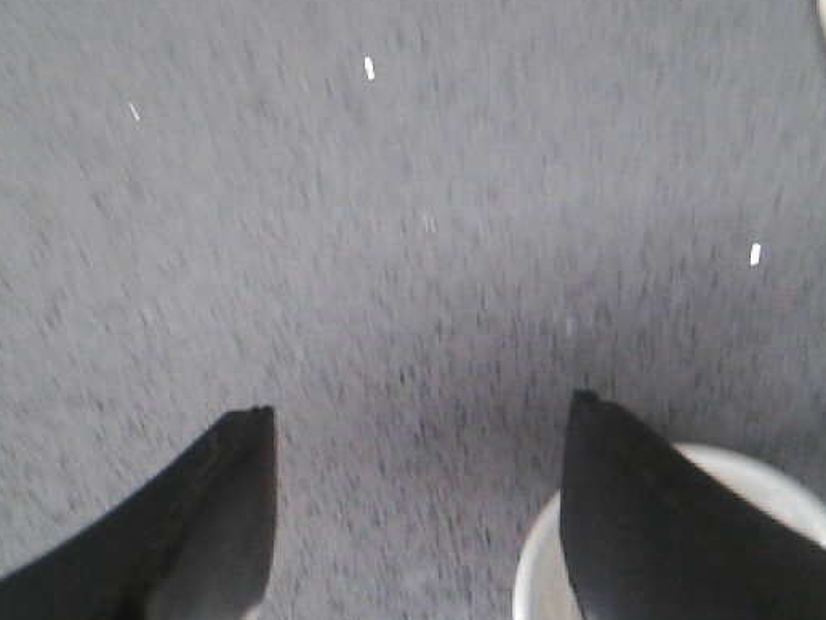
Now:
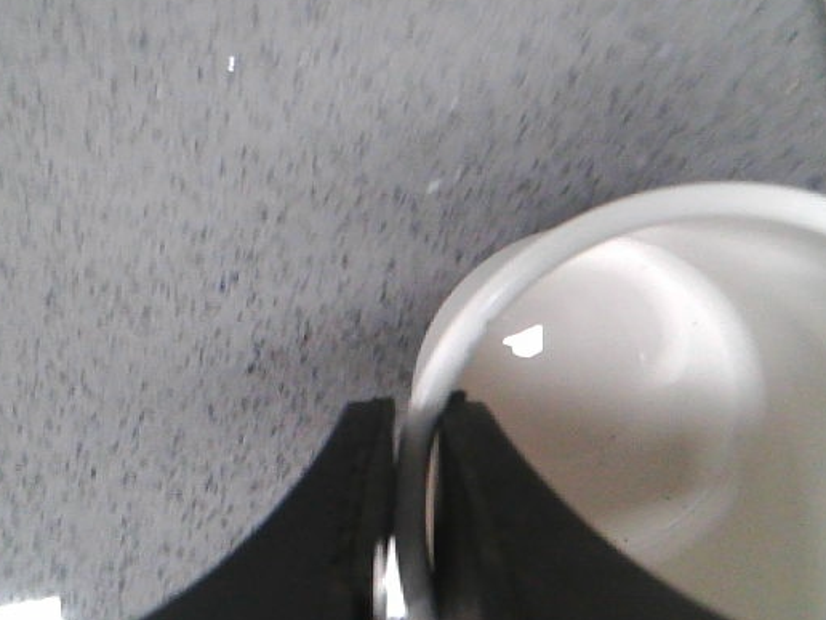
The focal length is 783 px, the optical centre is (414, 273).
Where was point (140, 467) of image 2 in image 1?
[321, 507]
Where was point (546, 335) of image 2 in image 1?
hidden
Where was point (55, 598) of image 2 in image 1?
hidden
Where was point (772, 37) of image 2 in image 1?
out of view
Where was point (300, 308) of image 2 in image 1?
[458, 403]
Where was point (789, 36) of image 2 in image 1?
out of view
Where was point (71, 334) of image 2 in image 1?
[282, 398]
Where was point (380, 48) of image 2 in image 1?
[540, 221]
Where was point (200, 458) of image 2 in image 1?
[368, 508]
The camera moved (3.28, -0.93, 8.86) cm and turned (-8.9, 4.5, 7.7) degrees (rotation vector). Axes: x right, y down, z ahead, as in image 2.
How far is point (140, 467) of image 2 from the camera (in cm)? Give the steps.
Same point in image 1: (321, 507)
Lens distortion: small
Corrected for the turn = (321, 507) rotated by (8.9, -4.5, -7.7) degrees = (286, 396)
Parallax in x = 286 - 140 = 146 px
Pixels from centre = 286 - 414 = -128 px
Depth = (focal length * move right - pixels from centre * move ahead) / parallax = (783 * 3.28 - (-128) * 8.86) / 146 = (2568.24 - (-1134.08)) / 146 = 3702.32 / 146 = 25.4 cm
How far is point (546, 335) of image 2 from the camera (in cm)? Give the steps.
Same point in image 1: hidden, so can't triangulate
Depth ≈ 19.2 cm
